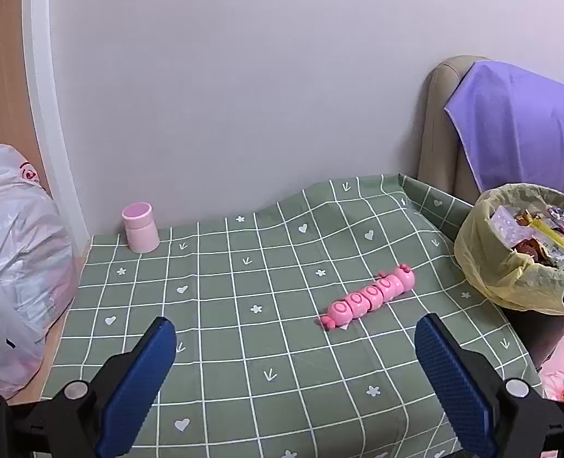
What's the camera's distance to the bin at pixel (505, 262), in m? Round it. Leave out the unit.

0.35

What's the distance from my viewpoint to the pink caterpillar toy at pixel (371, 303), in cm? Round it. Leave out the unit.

42

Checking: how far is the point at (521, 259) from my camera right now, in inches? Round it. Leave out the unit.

13

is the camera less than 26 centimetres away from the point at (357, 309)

no

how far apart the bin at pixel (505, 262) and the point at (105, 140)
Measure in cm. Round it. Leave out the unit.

62

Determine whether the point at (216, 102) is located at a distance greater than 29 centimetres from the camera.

yes

